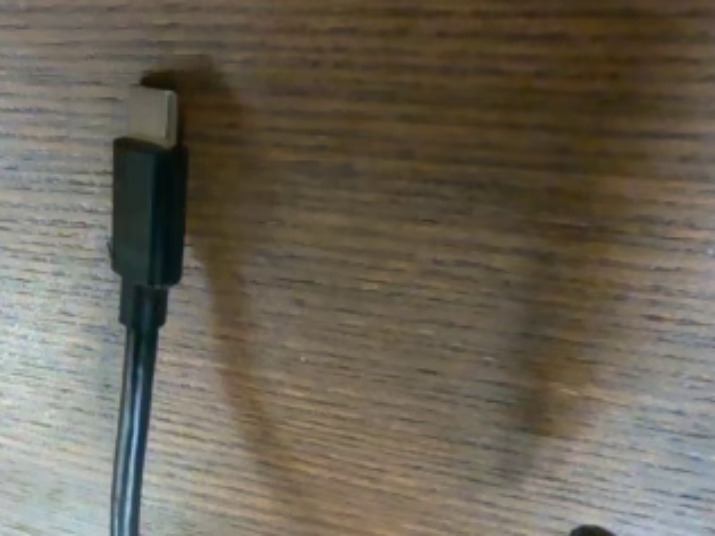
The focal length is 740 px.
sensor-to-charger @ (130, 473) distance: 10.6 cm
sensor-to-surface at (84, 344) distance: 11.6 cm
sensor-to-surface at (229, 195) distance: 9.7 cm
sensor-to-surface at (127, 225) distance: 9.2 cm
